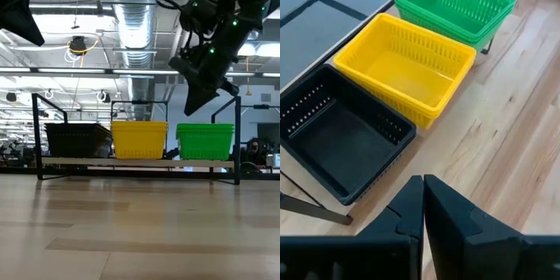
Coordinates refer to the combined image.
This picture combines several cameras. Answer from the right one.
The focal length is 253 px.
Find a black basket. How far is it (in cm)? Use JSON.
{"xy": [338, 136], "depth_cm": 34.8}
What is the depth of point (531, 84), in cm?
44.7
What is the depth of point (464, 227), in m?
0.062
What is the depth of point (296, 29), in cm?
185.4
